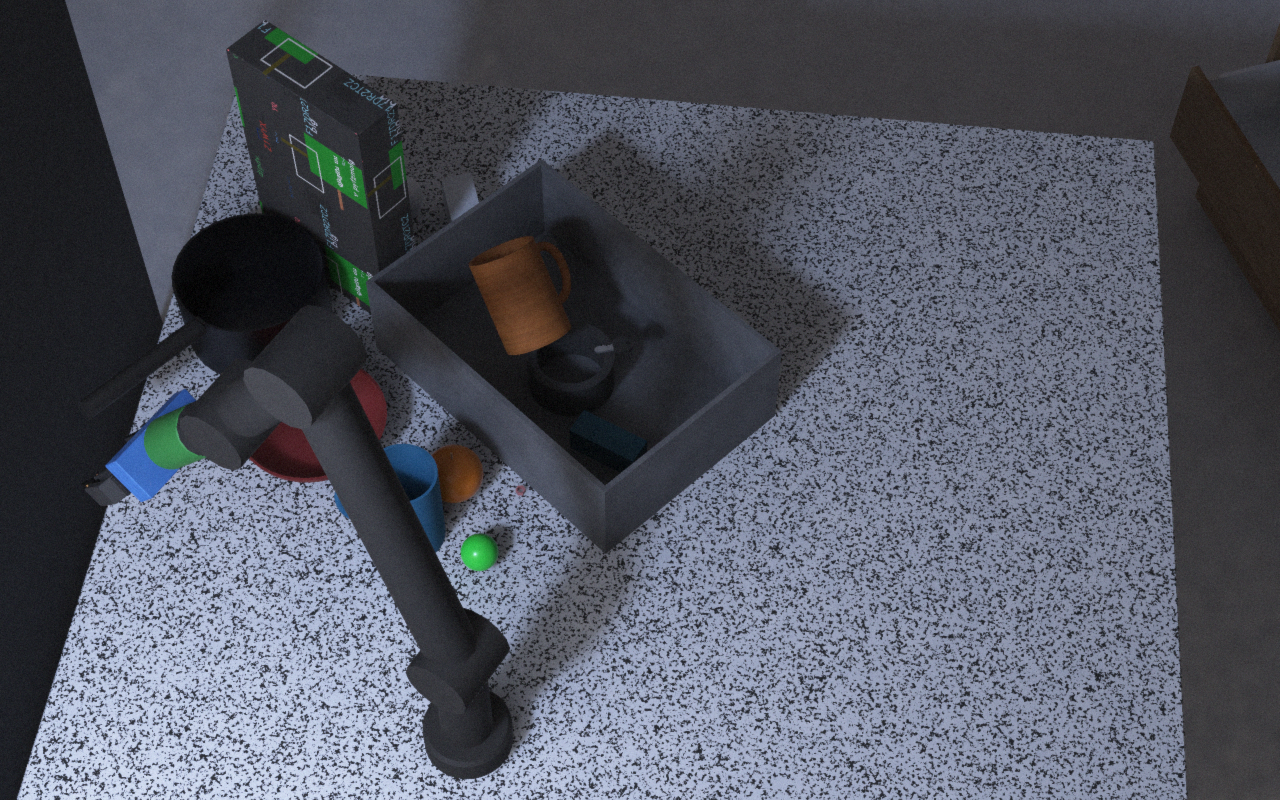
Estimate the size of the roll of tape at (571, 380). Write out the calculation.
True span ~ 10.9 cm
Endpoints: (571, 321), (571, 416)
Apparent span = 416 - 321 = 95 px
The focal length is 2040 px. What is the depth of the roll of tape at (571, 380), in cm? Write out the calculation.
Distance from the camera = focal length * true span / apparent span = 2040 * 10.9 / 95 = 234.1 cm
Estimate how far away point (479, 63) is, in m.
3.443
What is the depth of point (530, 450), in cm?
215.5
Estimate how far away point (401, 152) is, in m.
2.166
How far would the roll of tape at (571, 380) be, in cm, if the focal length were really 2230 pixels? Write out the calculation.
Distance from the camera = focal length * true span / apparent span = 2230 * 10.9 / 95 = 255.9 cm
